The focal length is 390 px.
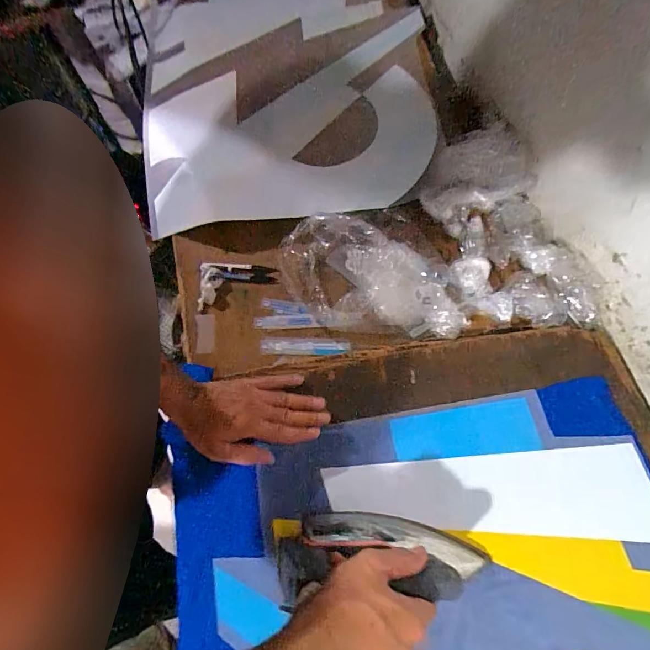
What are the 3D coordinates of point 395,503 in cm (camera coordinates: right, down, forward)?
(8.3, 21.4, 48.4)

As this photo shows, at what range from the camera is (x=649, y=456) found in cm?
51.6

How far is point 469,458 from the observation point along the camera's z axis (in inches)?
19.97

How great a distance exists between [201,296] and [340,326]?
8.60 inches

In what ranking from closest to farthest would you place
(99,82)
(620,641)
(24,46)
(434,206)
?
1. (620,641)
2. (434,206)
3. (24,46)
4. (99,82)

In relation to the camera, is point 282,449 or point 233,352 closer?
point 282,449

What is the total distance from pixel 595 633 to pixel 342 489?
297 mm

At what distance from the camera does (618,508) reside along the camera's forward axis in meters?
0.495

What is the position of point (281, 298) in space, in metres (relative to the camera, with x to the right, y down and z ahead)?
(-0.069, -0.042, 0.603)

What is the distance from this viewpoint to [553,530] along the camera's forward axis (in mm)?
484

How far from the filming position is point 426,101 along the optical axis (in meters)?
0.670

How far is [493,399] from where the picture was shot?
20.92 inches

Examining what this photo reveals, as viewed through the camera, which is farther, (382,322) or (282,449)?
(382,322)

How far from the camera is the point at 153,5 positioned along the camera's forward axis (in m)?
0.773

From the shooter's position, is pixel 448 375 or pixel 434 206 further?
pixel 434 206

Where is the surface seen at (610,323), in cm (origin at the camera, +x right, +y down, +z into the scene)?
(40.5, -0.3, 58.9)

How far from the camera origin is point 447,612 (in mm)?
441

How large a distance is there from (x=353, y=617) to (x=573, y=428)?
14.60 inches

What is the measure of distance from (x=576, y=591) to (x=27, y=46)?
174.5cm

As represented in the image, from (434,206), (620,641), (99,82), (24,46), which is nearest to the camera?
(620,641)

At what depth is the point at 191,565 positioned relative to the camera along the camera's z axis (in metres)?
0.446

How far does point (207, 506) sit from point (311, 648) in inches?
8.24

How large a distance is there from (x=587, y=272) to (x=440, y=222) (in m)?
0.215
